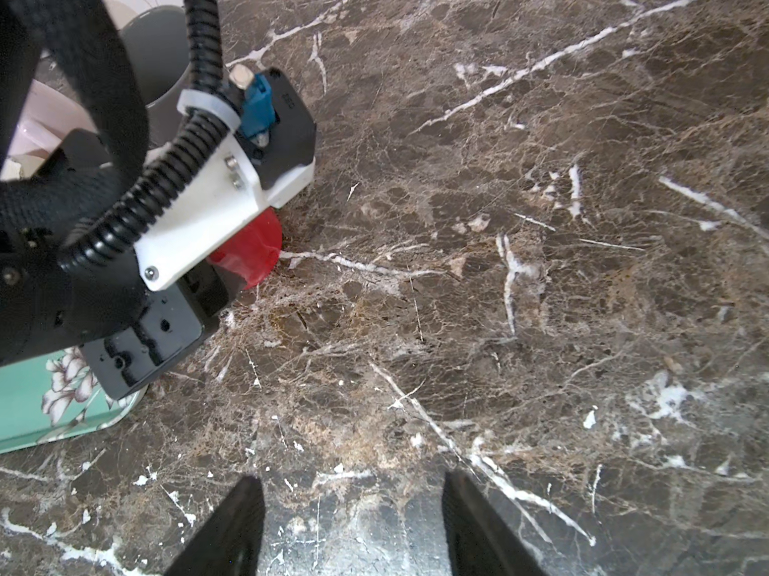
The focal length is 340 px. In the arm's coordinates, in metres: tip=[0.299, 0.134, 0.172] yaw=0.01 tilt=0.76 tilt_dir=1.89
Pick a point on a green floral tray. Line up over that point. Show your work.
Green floral tray: at (29, 404)
Where the gripper would land: (411, 429)
Offset right in the picture ≈ -0.371 m
Offset up in the picture ≈ 0.015 m
Picture right, in the arm's axes = (cos(yaw), sin(yaw)) = (cos(0.01), sin(0.01)) = (1.000, 0.010)
Picture up, in the arm's axes = (-sin(yaw), cos(yaw)) = (-0.010, 1.000)
Move = offset right × picture right + offset up × picture up = -0.371 × (1.000, 0.010) + 0.015 × (-0.010, 1.000) = (-0.371, 0.011) m
New position = tip + move = (0.299, 0.134) + (-0.371, 0.011) = (-0.072, 0.145) m
Length of the move = √((-0.371)² + 0.011²) = 0.371 m
Lined up already (within 0.02 m)? 0.371 ≥ 0.02, so no
